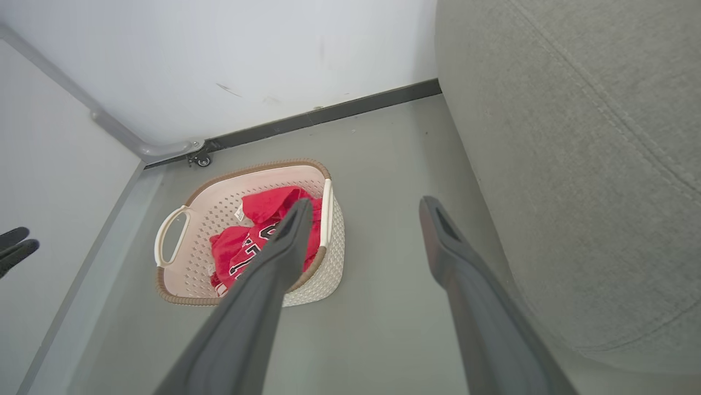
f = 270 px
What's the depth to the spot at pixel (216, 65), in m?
0.589 meters
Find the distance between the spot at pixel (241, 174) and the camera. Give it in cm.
48.8 centimeters
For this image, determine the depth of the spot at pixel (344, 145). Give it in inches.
26.6 inches
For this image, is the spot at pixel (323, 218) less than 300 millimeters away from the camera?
No
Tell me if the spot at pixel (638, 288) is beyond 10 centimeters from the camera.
Yes
